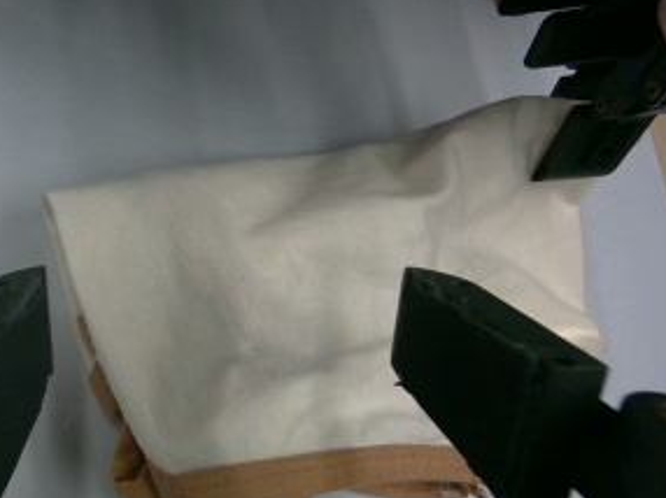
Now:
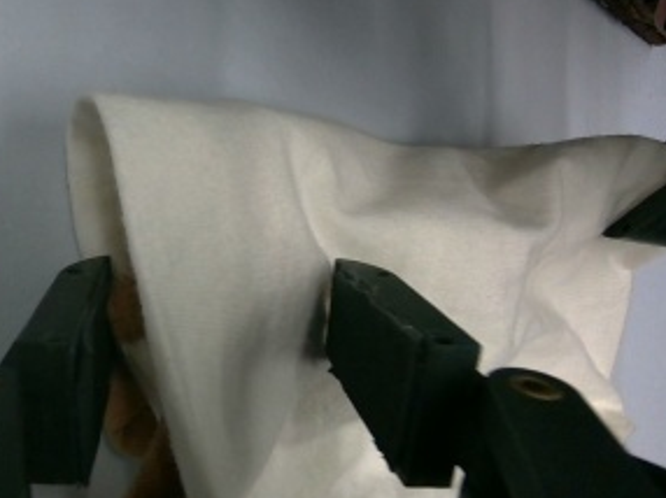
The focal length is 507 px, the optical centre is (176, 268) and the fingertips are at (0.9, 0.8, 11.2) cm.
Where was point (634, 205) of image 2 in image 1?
[545, 150]
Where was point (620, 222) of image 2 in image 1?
[540, 166]
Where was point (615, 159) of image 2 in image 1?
[504, 120]
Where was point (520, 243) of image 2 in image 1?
[413, 209]
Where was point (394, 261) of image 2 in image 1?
[313, 245]
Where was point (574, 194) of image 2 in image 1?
[473, 157]
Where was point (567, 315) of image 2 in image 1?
[518, 258]
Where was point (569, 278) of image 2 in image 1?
[510, 224]
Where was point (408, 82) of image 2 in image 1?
[309, 100]
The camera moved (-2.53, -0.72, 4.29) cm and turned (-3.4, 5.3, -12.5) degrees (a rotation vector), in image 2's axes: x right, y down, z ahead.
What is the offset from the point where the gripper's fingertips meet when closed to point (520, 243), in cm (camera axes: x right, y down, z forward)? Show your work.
In image 1: (413, 209)
Lens distortion: small
Corrected for the turn = (413, 209) rotated by (3.4, -5.3, 12.5) degrees = (370, 228)
Parallax in x = 370 - 520 = -150 px
Pixels from centre = 370 - 176 = 194 px
Depth = (focal length * move right - pixels from centre * move ahead) / parallax = (507 * (-2.53) - 194 * 4.29) / (-150) = (-1282.71 - 832.26) / (-150) = -2114.97 / (-150) = 14.1 cm
Right of the camera = (x - centre x) * depth / focal length = (520 - 176) * 14.1 / 507 = 9.6 cm
Down from the camera = (y - centre y) * depth / focal length = (243 - 268) * 14.1 / 507 = -0.7 cm
From the fingertips = (right, down, depth) - fingertips = (9.6, -0.7, 14.1) - (0.9, 0.8, 11.2) = (8.7, -1.5, 2.9) cm
Between the fingers? no
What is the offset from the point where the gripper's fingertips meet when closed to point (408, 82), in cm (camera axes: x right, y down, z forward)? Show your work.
In image 1: (309, 100)
Lens distortion: small
Corrected for the turn = (309, 100) rotated by (3.4, -5.3, 12.5) degrees = (298, 98)
Parallax in x = 298 - 408 = -110 px
Pixels from centre = 298 - 176 = 122 px
Depth = (focal length * move right - pixels from centre * move ahead) / parallax = (507 * (-2.53) - 122 * 4.29) / (-110) = (-1282.71 - 523.38) / (-110) = -1806.09 / (-110) = 16.4 cm
Right of the camera = (x - centre x) * depth / focal length = (408 - 176) * 16.4 / 507 = 7.5 cm
Down from the camera = (y - centre y) * depth / focal length = (82 - 268) * 16.4 / 507 = -6.0 cm
From the fingertips = (right, down, depth) - fingertips = (7.5, -6.0, 16.4) - (0.9, 0.8, 11.2) = (6.6, -6.8, 5.2) cm
Between the fingers? no
